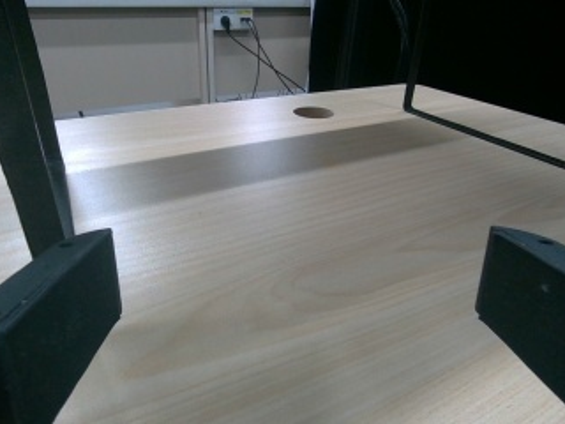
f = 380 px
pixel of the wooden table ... (290, 257)
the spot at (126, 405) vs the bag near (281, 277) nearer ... Bag not visible
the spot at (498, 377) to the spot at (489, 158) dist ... 0.328m
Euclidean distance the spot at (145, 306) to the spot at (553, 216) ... 0.337m
